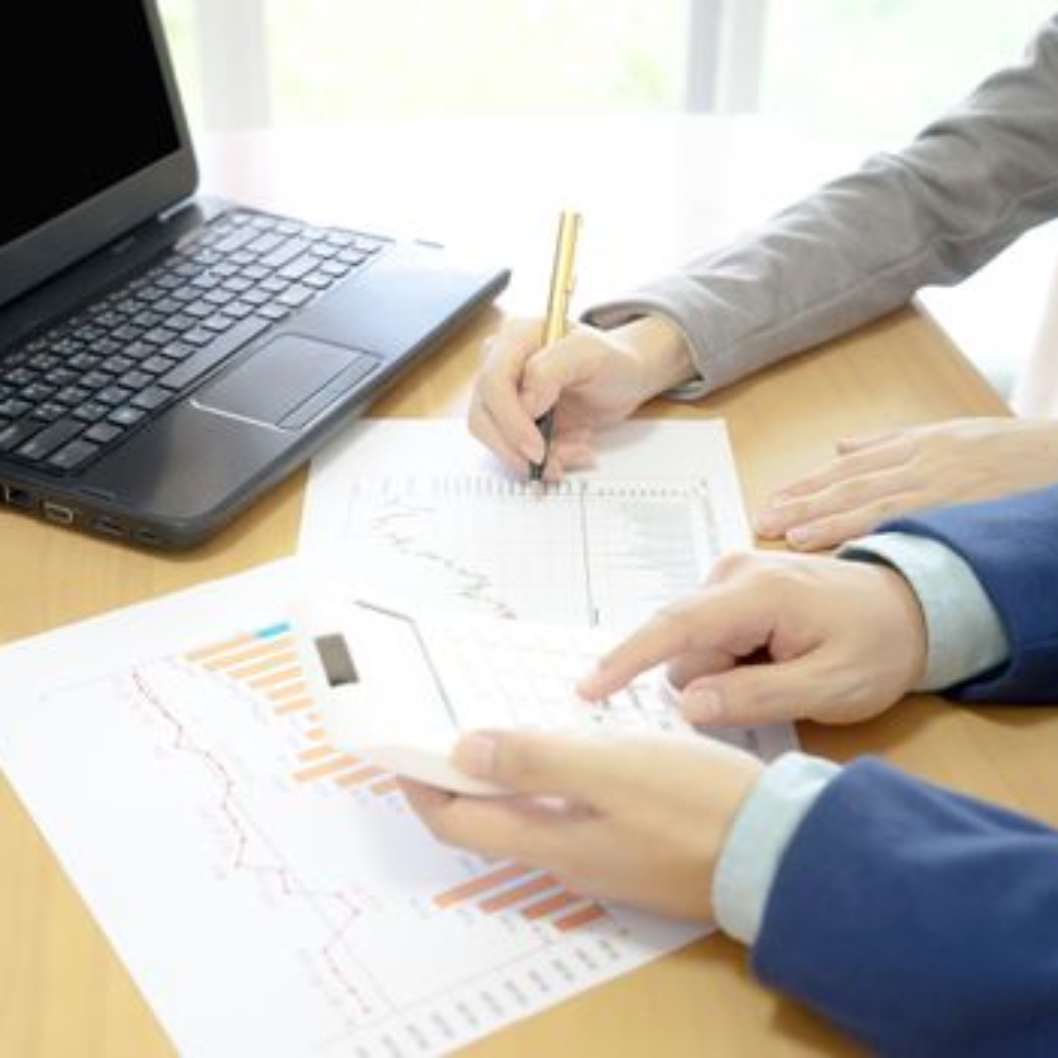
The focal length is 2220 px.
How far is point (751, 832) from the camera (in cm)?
85.7
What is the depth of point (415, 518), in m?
1.094
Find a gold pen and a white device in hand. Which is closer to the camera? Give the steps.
Gold pen: pixel (557, 318), depth ≈ 114.9 cm
White device in hand: pixel (454, 684), depth ≈ 92.1 cm
Comparison: 92.1 < 114.9
Answer: white device in hand
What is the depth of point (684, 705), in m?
0.936
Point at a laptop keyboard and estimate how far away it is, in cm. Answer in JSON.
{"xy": [143, 343], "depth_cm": 117.6}
